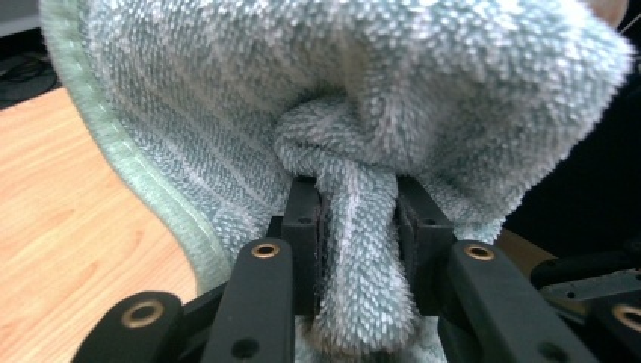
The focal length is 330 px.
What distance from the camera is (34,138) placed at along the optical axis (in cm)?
30.2

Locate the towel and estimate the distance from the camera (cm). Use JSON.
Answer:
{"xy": [333, 97], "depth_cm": 8.7}

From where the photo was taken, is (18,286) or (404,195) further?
(18,286)

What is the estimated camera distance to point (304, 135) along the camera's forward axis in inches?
3.52

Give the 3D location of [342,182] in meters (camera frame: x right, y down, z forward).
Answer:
(0.006, 0.000, 0.089)

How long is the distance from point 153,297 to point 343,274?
4.2 cm

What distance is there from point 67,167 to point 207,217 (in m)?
0.257

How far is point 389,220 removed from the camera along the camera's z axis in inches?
3.42

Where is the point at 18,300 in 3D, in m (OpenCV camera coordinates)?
(-0.187, 0.073, 0.202)

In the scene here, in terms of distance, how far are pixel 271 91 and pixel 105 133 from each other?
0.053 m

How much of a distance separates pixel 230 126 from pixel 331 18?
4.1 centimetres

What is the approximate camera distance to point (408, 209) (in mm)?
82

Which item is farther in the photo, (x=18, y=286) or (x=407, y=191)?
(x=18, y=286)

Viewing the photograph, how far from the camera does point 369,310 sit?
7.7 cm

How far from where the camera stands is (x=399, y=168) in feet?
0.301

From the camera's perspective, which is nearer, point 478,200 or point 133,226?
point 478,200

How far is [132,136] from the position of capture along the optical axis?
100 millimetres

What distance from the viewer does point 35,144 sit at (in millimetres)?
296
